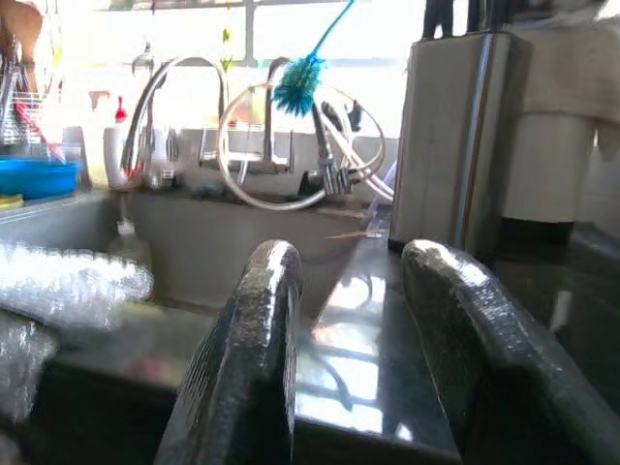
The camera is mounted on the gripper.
In the comparison between the surface at (297,191) and the surface at (452,321), the closer to the camera is the surface at (452,321).
The range from the camera to the surface at (149,120) is 805 mm.
The camera is separated from the surface at (228,165) by 737 mm.
Of the surface at (316,390) and the surface at (276,267), the camera is closer to the surface at (276,267).
In this image, the depth of the surface at (409,264) is roughly 96 mm.
The vector from the surface at (409,264) to the surface at (297,191) has a length of 674 mm.
